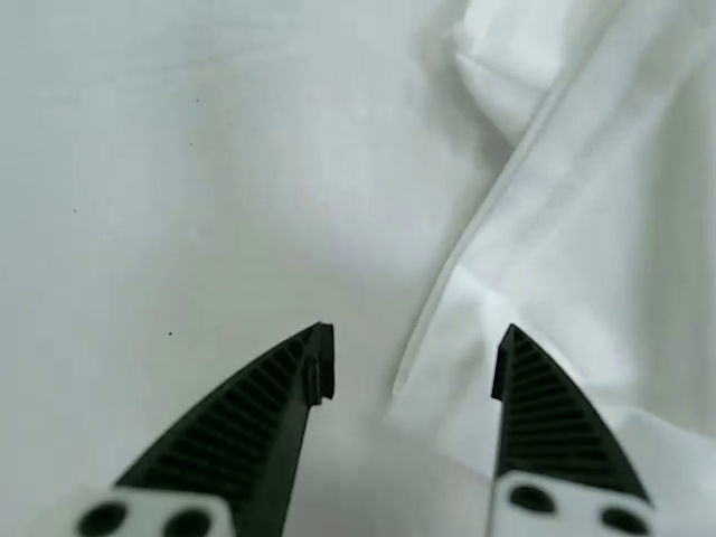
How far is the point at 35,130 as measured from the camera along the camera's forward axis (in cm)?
21.9

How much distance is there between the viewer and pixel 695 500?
13.2 centimetres

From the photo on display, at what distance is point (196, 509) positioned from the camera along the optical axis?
72 millimetres

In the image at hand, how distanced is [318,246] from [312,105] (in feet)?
0.151

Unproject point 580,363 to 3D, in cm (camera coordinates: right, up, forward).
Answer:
(6.1, -2.6, 14.0)

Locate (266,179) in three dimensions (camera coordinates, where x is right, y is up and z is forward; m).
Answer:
(-0.031, 0.031, 0.175)

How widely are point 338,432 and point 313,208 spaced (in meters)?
0.076

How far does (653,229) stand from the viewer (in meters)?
0.130

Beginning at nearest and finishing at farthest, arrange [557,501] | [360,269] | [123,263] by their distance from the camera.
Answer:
[557,501] → [360,269] → [123,263]

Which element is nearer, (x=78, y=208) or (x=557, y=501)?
(x=557, y=501)

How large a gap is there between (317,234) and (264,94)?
5.1 cm

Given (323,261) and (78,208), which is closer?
(323,261)

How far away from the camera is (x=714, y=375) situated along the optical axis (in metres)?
0.127

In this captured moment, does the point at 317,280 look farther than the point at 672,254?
Yes

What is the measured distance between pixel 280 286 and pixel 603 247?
10.2 cm

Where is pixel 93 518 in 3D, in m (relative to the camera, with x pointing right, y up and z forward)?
(-0.037, -0.035, 0.071)

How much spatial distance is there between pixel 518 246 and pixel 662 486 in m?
0.074

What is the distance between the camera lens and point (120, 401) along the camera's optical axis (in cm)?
21.1

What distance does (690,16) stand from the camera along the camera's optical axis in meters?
0.123

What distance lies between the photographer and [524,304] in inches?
5.68

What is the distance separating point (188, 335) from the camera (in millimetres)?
194

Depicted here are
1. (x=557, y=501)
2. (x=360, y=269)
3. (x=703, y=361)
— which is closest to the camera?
(x=557, y=501)

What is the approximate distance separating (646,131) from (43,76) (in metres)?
0.228
